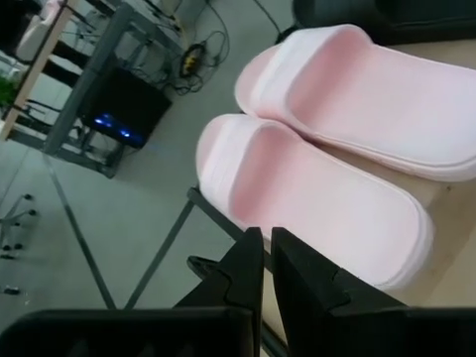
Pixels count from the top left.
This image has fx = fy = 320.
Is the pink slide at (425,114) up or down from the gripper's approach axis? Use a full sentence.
In the gripper's frame, pointing straight at the pink slide at (425,114) requires the gripper to move up.
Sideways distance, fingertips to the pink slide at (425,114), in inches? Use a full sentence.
The side offset from the fingertips to the pink slide at (425,114) works out to 4.8 in right.
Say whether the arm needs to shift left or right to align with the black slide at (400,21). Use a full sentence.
The side of the gripper that the black slide at (400,21) is on is the right.
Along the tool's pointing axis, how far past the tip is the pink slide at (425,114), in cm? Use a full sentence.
Along the tool axis, the pink slide at (425,114) sits beyond the tool tip by 12.6 cm.
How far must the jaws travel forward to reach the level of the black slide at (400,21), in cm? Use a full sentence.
In the gripper's forward direction, the gap from the tips to the black slide at (400,21) measures 19.1 cm.
